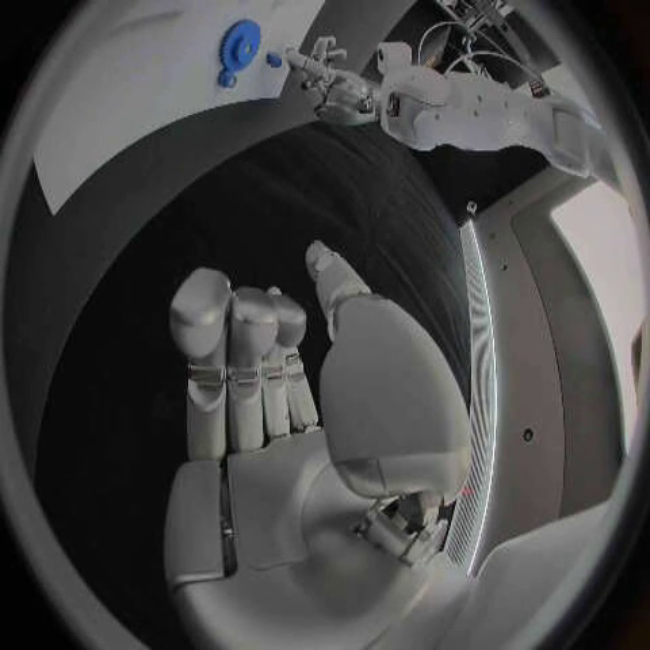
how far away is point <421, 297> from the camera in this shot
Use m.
1.096 metres
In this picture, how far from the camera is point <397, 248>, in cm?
105.9 centimetres
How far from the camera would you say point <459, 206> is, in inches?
91.9 inches
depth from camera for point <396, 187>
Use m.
1.296 metres
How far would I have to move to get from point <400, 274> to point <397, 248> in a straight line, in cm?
15.5 centimetres
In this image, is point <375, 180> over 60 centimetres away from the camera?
Yes
